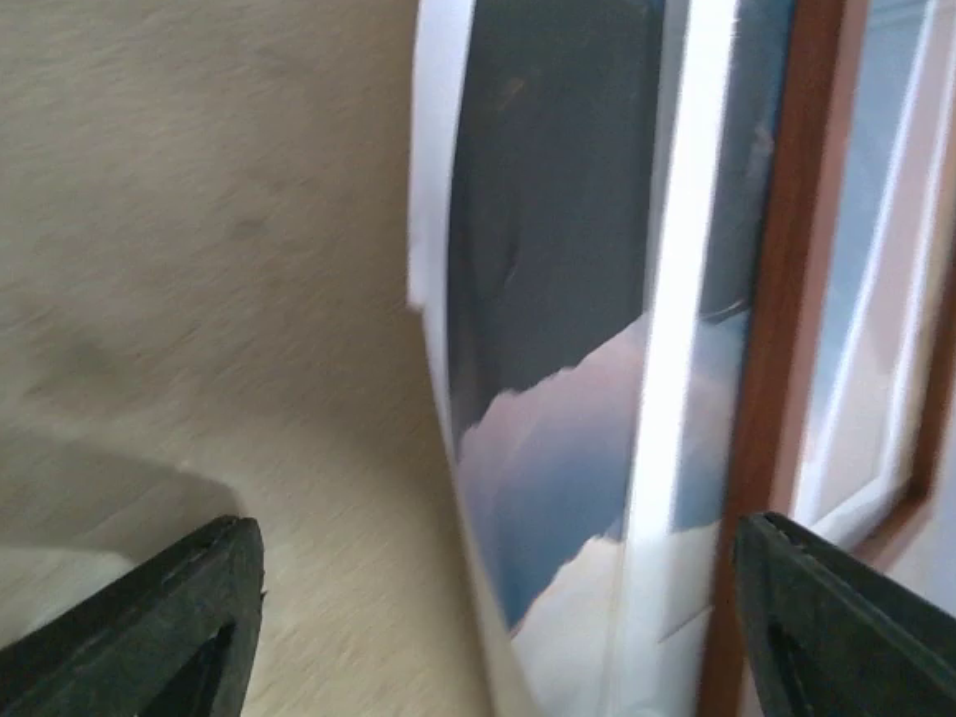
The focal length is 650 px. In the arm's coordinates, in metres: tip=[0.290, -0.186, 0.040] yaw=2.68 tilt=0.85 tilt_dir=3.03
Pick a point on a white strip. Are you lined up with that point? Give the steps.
White strip: at (688, 256)
Where the gripper would land if lowered straight down: (380, 495)
Gap right in the picture ≈ 0.104 m
Gap up in the picture ≈ 0.035 m
Picture right, in the arm's axes = (cos(yaw), sin(yaw)) = (cos(2.68), sin(2.68)) = (-0.895, 0.445)
Picture up, in the arm's axes = (-sin(yaw), cos(yaw)) = (-0.445, -0.895)
Move = gap right × picture right + gap up × picture up = 0.104 × (-0.895, 0.445) + 0.035 × (-0.445, -0.895) = (-0.109, 0.015) m
Goal = tip + move = (0.290, -0.186) + (-0.109, 0.015) = (0.181, -0.171) m
Length of the move = √((-0.109)² + 0.015²) = 0.110 m
Lined up (within 0.02 m)? 0.110 ≥ 0.02, so no
